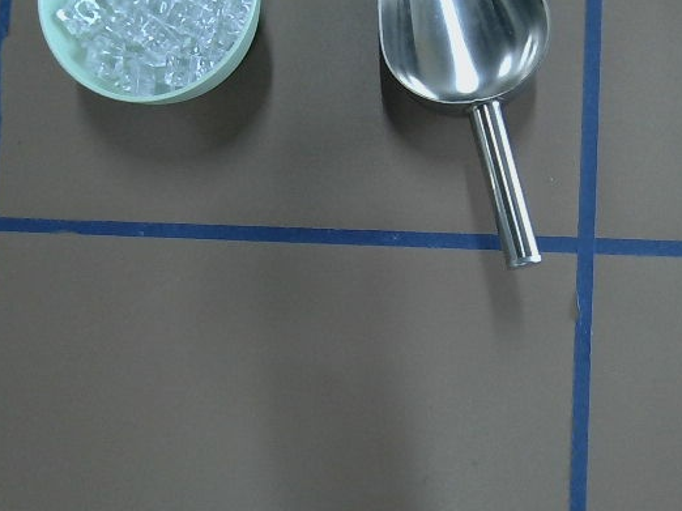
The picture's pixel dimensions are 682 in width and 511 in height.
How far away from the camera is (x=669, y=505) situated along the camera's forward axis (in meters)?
0.357

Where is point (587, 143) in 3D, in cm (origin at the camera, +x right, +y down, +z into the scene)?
(15.4, -7.0, 37.1)

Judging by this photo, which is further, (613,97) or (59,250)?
(59,250)

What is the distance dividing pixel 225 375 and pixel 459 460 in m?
0.159

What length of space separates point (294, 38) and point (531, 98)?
0.159 m

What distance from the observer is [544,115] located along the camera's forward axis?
37.5 centimetres

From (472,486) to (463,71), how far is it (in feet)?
0.832

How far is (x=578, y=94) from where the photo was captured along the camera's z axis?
37.3 centimetres

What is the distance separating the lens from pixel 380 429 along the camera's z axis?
0.383 m

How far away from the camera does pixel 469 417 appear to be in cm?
37.6

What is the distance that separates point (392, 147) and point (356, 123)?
0.094 feet

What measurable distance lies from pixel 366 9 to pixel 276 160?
11.5cm

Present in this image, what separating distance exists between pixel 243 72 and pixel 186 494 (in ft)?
0.918

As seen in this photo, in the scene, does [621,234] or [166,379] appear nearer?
[621,234]

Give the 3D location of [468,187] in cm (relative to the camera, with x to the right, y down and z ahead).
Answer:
(8.1, -4.3, 38.1)

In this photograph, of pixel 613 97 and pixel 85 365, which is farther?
pixel 85 365

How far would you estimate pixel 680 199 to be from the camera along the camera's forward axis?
0.362m

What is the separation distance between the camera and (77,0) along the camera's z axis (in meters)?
0.375

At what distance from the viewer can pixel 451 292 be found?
0.380m

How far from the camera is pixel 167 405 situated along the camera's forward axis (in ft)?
1.323

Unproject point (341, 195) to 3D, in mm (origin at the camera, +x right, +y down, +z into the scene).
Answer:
(1, -39, 392)
